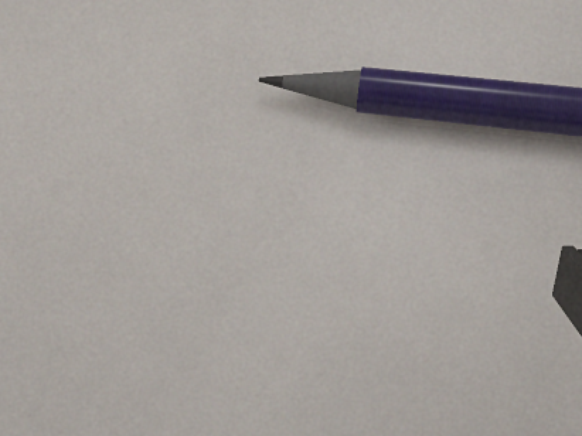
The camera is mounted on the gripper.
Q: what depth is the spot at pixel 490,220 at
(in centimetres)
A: Looks like 15.2 cm.
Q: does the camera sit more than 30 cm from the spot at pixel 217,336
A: no
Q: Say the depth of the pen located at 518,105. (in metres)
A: Somewhere near 0.150 m.
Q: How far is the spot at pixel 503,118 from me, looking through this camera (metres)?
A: Roughly 0.152 m from the viewpoint.
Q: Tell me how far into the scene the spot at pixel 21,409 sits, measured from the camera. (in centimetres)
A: 14.4 cm from the camera.
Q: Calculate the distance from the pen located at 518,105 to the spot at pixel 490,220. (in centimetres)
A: Somewhere around 2.5 cm.
